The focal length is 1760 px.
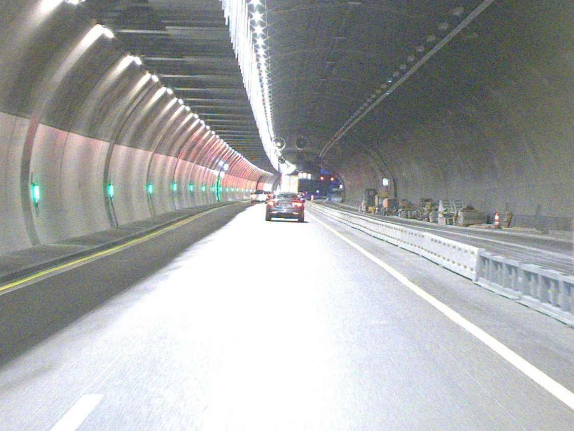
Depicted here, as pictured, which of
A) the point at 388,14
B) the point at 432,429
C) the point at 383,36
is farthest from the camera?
the point at 383,36

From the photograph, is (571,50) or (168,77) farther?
(168,77)

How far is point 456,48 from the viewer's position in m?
69.5

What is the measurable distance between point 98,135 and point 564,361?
127 feet

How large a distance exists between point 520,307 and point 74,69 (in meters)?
21.2

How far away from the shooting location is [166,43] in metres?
47.7

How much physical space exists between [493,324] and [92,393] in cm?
744

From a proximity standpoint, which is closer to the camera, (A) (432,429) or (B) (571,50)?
(A) (432,429)

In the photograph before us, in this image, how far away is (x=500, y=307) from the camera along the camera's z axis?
73.1 feet

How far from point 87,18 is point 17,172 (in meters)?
3.70

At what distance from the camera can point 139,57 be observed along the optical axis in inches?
2005

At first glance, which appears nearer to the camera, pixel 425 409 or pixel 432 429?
pixel 432 429

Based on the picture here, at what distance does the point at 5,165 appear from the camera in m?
37.1

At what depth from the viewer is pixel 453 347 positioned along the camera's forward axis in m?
16.8

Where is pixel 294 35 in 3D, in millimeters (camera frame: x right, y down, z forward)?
(311, -7438, 73208)

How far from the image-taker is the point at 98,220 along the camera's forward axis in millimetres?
53289

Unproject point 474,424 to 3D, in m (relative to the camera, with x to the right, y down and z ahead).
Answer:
(1.22, 1.34, 11.40)

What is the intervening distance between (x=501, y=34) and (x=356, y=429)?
49860 millimetres

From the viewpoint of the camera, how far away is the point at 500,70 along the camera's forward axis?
6848 centimetres

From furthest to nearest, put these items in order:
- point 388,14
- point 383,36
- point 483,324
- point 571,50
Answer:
point 383,36, point 388,14, point 571,50, point 483,324

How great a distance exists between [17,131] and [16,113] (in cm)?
91

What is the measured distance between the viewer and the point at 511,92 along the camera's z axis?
232 feet

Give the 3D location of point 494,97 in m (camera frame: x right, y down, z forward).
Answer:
(9.04, -5.09, 76.73)
